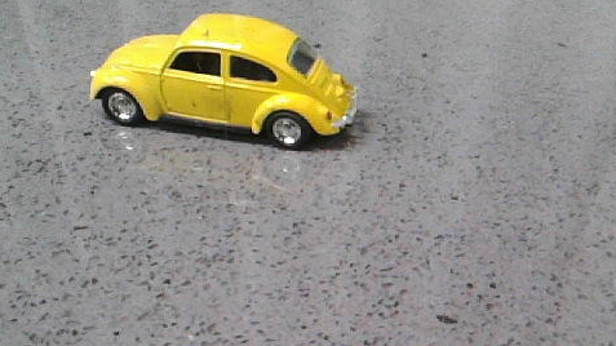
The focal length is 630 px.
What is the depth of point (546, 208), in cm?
24.2
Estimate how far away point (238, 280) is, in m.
0.197
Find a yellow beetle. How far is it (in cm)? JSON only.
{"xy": [225, 79], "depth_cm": 25.0}
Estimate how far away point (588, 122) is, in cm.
30.5
